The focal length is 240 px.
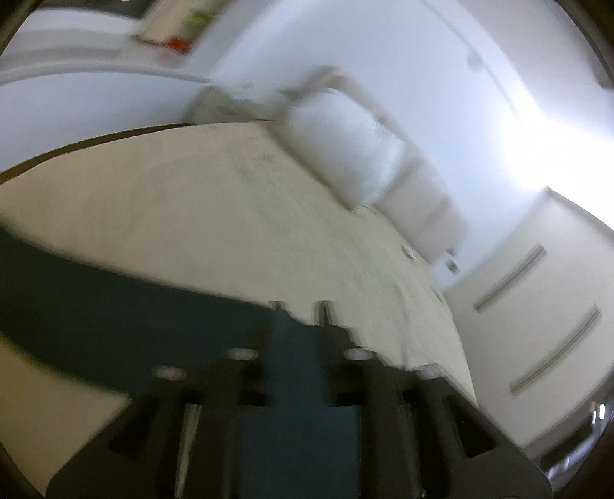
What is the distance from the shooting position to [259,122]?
105.6 centimetres

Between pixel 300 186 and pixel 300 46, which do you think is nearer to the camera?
pixel 300 186

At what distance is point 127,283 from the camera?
18.9 cm

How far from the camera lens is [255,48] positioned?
1.253 metres

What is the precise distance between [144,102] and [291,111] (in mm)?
837

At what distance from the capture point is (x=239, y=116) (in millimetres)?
1307

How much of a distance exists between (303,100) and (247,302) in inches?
37.70

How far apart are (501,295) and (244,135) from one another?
2.433 m

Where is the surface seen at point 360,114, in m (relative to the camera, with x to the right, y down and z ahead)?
(0.265, -0.660, 1.019)

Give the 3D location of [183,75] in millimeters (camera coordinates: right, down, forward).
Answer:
(-697, -999, 958)

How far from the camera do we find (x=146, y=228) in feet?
0.818

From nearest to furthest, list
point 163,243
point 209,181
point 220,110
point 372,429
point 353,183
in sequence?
1. point 372,429
2. point 163,243
3. point 209,181
4. point 353,183
5. point 220,110

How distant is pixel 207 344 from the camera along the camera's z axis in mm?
220

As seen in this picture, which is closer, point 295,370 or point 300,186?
point 295,370

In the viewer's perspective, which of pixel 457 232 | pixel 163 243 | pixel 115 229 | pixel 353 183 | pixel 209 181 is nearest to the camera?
pixel 115 229

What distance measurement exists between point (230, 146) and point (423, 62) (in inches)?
68.44

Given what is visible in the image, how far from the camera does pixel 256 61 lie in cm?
136.3

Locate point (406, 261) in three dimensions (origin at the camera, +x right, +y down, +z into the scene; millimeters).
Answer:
(608, 70, 1377)

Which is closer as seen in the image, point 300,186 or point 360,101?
point 300,186

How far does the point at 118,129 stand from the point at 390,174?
1.473 meters

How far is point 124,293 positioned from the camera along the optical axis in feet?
0.588

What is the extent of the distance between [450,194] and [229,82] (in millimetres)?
1973

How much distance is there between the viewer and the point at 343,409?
0.279m
